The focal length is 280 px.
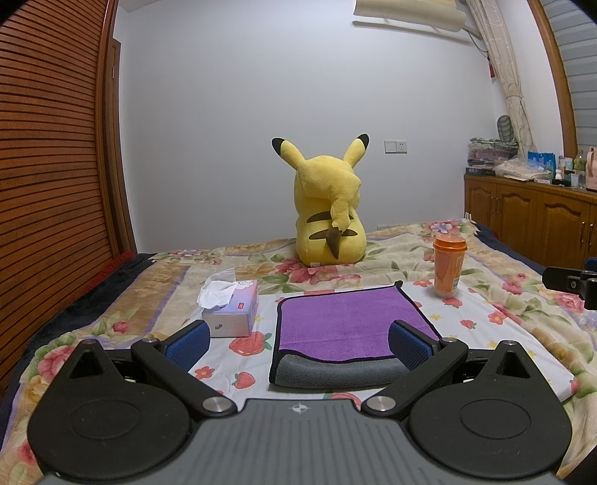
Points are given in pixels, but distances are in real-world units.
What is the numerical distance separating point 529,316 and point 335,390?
1.557 ft

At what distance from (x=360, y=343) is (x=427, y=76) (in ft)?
6.776

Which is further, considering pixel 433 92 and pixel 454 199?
pixel 454 199

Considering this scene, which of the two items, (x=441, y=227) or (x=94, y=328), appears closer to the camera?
(x=94, y=328)

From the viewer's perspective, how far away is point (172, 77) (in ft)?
4.914

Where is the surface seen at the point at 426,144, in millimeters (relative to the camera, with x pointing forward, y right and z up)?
(1757, 911, 831)

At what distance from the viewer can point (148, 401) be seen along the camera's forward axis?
0.179 ft

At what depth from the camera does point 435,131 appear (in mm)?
1725

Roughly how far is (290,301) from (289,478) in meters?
0.595

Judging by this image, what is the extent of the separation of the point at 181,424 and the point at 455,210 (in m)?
2.285

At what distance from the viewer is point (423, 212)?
192.2 cm

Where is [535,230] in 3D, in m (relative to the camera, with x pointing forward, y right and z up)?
(1.149, 1.329, 0.160)

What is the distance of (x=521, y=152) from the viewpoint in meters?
1.371

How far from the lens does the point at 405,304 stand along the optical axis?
570mm

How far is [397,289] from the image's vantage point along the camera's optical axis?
0.637m

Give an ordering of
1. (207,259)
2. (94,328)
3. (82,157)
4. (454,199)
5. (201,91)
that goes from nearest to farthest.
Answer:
1. (94,328)
2. (82,157)
3. (207,259)
4. (201,91)
5. (454,199)

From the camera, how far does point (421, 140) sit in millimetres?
1747

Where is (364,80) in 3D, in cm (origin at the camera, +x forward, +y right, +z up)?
(160.4, 43.7, 123.3)

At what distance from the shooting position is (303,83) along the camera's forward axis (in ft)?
5.236

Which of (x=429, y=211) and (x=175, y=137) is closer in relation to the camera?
(x=175, y=137)

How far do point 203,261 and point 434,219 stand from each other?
5.611 feet

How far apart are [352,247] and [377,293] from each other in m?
0.257

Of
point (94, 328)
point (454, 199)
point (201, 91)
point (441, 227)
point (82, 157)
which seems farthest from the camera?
point (454, 199)
